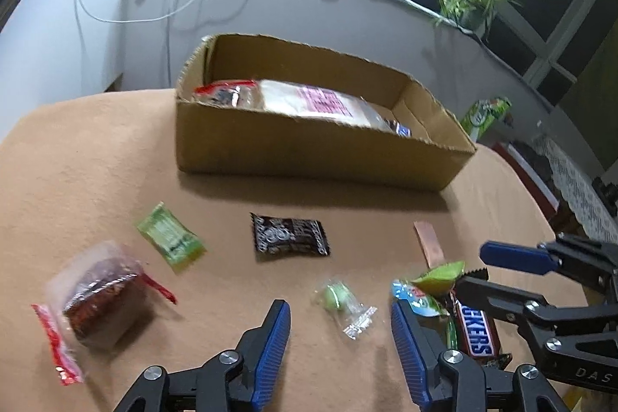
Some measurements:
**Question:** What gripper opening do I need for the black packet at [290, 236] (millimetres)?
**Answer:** Around 23 mm

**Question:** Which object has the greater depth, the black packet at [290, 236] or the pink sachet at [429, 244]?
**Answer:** The pink sachet

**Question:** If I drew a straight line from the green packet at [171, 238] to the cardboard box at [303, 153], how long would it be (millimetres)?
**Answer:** Around 103 mm

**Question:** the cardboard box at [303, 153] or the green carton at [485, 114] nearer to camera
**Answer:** The cardboard box

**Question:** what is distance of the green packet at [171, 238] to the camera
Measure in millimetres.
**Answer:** Around 135 mm

